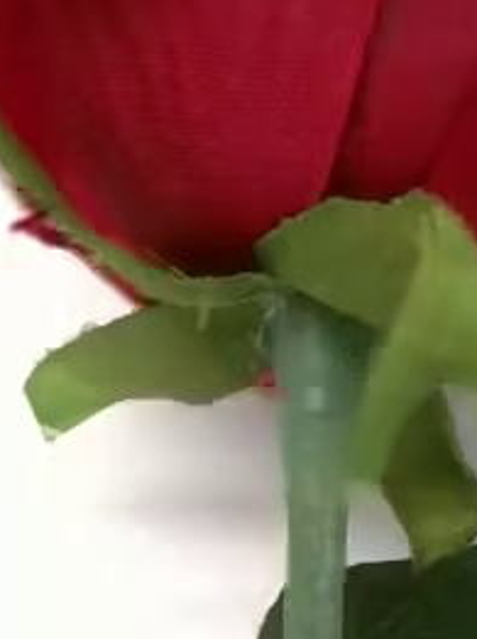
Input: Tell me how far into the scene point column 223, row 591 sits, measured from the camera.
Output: I'd say 0.163m.
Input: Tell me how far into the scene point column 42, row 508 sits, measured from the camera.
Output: I'd say 0.165m.
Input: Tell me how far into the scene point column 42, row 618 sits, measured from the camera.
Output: I'd say 0.164m.
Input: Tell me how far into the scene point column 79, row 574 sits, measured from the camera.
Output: I'd say 0.164m.
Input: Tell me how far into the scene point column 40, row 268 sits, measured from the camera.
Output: I'd say 0.166m.
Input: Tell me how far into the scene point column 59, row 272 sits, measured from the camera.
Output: I'd say 0.166m.
